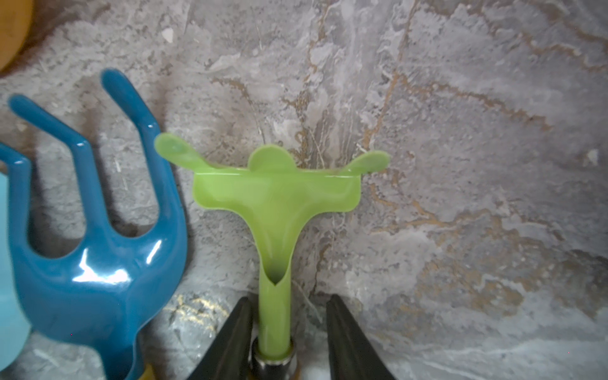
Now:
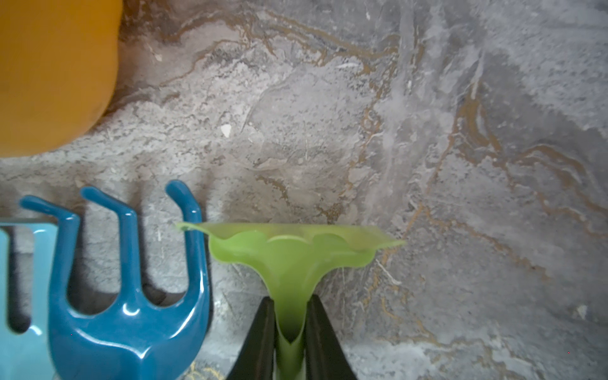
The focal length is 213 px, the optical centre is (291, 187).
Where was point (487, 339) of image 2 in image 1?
[493, 208]
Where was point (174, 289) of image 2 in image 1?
[145, 221]
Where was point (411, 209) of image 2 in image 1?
[386, 81]
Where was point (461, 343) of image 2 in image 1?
[465, 217]
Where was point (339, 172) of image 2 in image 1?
[300, 56]
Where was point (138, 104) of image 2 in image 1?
[67, 26]
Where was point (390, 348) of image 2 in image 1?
[389, 239]
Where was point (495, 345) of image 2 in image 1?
[503, 212]
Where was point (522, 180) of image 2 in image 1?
[504, 24]
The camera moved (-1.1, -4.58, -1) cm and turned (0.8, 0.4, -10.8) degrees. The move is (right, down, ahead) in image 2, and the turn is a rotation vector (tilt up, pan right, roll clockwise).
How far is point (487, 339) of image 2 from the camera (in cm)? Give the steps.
In image 1: (493, 208)
Lens distortion: small, but non-square pixels can throw off triangulation
Depth ≈ 11.0 cm
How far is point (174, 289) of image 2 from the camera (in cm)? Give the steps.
In image 1: (145, 221)
Lens distortion: small, but non-square pixels can throw off triangulation
Depth ≈ 10.9 cm
